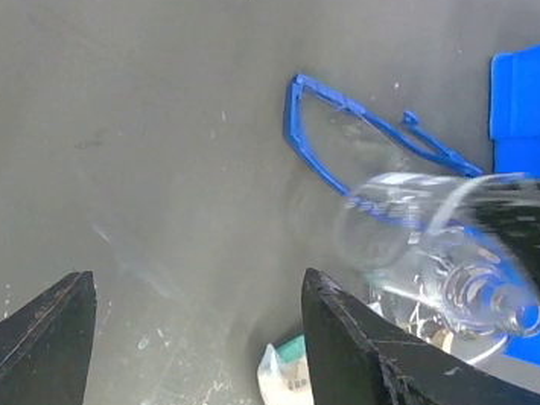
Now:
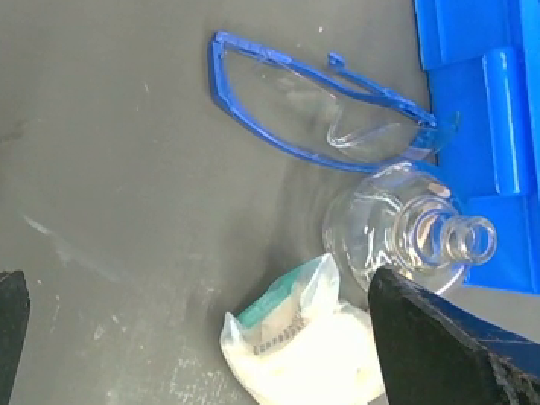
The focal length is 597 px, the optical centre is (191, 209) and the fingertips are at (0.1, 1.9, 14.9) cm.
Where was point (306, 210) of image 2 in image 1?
[358, 256]
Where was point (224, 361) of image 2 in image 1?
[258, 391]
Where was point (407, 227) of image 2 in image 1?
[457, 287]
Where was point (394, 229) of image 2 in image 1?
[444, 287]
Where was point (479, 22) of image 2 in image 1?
out of view
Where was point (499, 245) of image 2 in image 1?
out of view
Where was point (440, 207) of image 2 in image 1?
[490, 273]
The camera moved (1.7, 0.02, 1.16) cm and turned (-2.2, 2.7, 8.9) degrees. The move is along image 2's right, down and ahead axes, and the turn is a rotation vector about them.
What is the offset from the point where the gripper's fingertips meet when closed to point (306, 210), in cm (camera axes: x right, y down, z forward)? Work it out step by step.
Match in image 1: (358, 256)
Lens distortion: small
Corrected for the turn = (358, 256) rotated by (2.2, -2.7, -8.9) degrees = (331, 209)
Shift in x = 331 - 306 = 25 px
Pixels from centre = 331 - 191 = 140 px
Depth = (focal length × move right - pixels from centre × move ahead) / shift = (597 × 1.7 - 140 × 1.16) / 25 = (1014.9 - 162.4) / 25 = 852.5 / 25 = 34.1 cm
Right of the camera = (x - centre x) × depth / focal length = (306 - 191) × 34.1 / 597 = 6.6 cm
Down from the camera = (y - centre y) × depth / focal length = (210 - 209) × 34.1 / 597 = 0.1 cm
Offset = (right, down, depth) - fingertips = (6.6, 0.1, 34.1) - (0.1, 1.9, 14.9) = (6.5, -1.8, 19.2) cm
Between the fingers? no
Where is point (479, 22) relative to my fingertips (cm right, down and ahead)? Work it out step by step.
Match in image 1: out of view, so can't triangulate
Depth by eye ≈ 32.2 cm
Right of the camera ≈ 15.7 cm
Down from the camera ≈ -10.2 cm
Offset = (right, down, depth) - fingertips = (15.7, -10.2, 32.2) - (0.1, 1.9, 14.9) = (15.6, -12.1, 17.3) cm
Between the fingers? no
